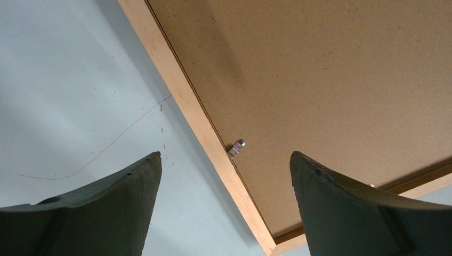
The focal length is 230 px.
Q1. How far must the jaws travel forward to reach the level of the long thin scratch in centimeters? A rough figure will do.
A1. 4 centimeters

Q2. Would moving the gripper 15 centimeters in its pointing direction leave it still before the brown board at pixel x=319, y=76?
A2. no

Q3. Is the brown board further left than the gripper is?
A3. no

Q4. Does the end effector need a leftward or rightward shift to align with the long thin scratch?
A4. left

